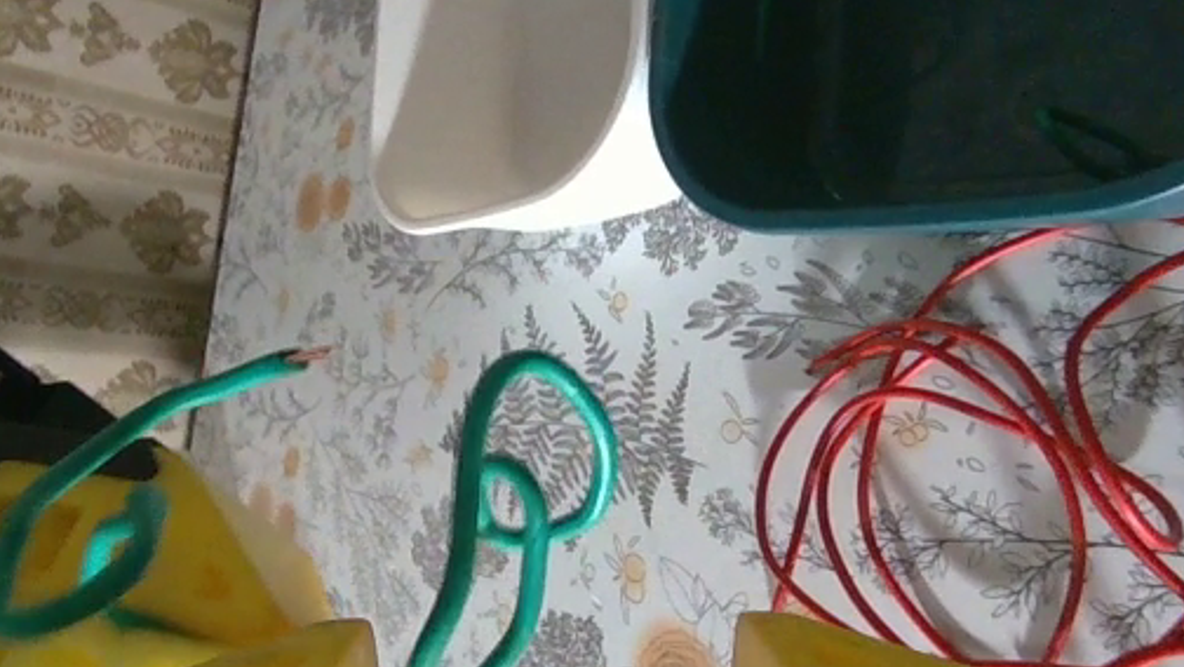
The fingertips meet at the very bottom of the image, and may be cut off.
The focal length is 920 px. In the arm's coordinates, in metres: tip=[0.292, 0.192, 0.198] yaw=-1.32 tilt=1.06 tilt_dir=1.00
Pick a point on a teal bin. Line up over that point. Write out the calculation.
Teal bin: pixel (943, 8)
Going straight down, the gripper lands at: (1161, 588)
Error right in the image: about -0.029 m
Error up in the image: about 0.160 m
Image right, in the arm's axes = (cos(yaw), sin(yaw)) = (cos(-1.32), sin(-1.32)) = (0.248, -0.969)
Image up, in the arm's axes = (-sin(yaw), cos(yaw)) = (0.969, 0.248)
Move = error right * image right + error up * image up = -0.029 * (0.248, -0.969) + 0.160 * (0.969, 0.248) = (0.148, 0.068) m
Goal = tip + move = (0.292, 0.192) + (0.148, 0.068) = (0.440, 0.260) m
Length of the move = sqrt(0.148^2 + 0.068^2) = 0.163 m
Lined up before the move (within 0.02 m)? 0.163 >= 0.02, so no
